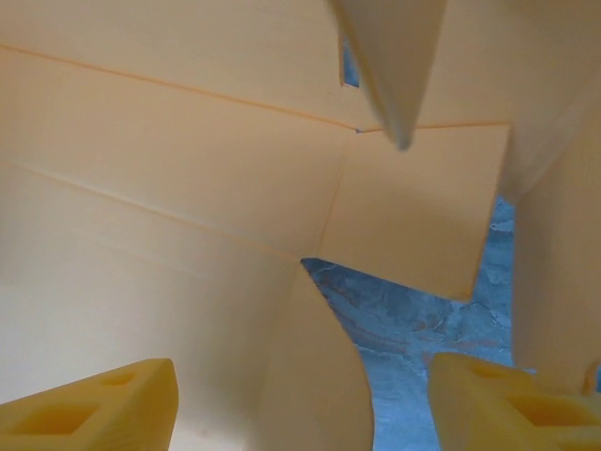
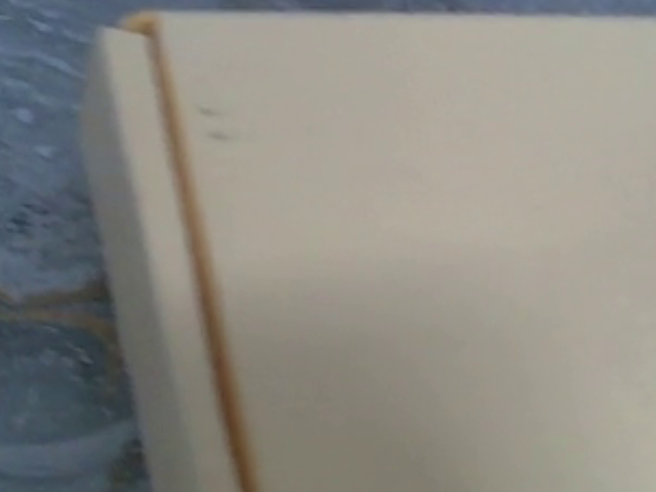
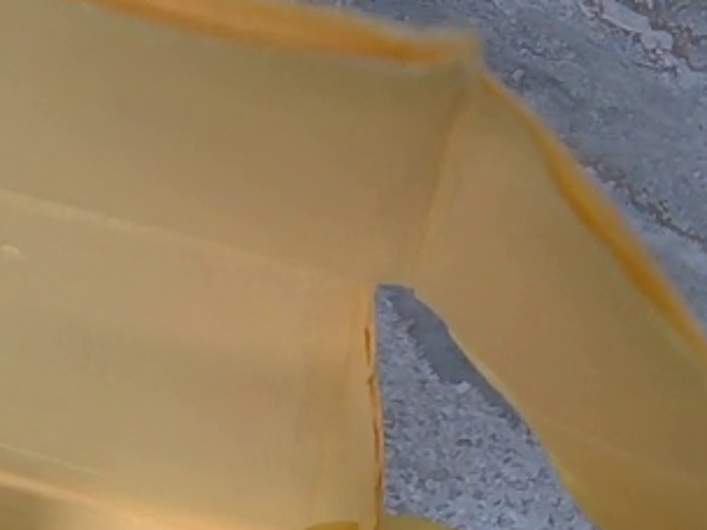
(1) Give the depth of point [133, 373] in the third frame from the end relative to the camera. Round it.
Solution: 0.08 meters
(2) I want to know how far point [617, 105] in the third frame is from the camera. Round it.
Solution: 0.25 meters
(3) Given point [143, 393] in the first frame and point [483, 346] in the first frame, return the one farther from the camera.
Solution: point [483, 346] in the first frame
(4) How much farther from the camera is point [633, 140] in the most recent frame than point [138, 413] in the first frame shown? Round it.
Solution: 0.17 meters
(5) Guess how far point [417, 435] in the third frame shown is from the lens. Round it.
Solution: 0.22 meters
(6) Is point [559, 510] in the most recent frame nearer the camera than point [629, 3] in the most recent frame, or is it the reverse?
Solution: point [559, 510] in the most recent frame
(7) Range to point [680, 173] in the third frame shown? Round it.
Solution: 0.24 meters
